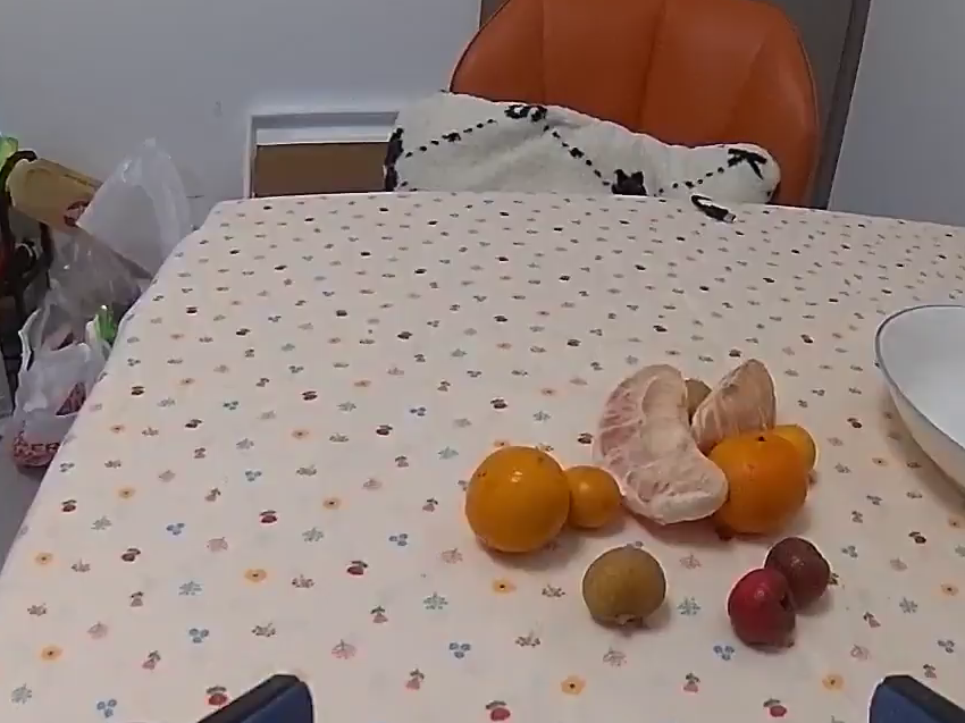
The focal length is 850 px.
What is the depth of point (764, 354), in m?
0.453
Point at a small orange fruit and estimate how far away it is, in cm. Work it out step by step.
Pixel: (519, 499)
Opposite edges: (517, 446), (517, 552)
Size in pixels = 552 - 446 = 106 px
Real size ≈ 3.7 cm
Depth = focal length * real size / size in pixels = 850 * 3.7 / 106 = 29.7 cm
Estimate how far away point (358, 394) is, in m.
0.377
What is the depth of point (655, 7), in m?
0.994
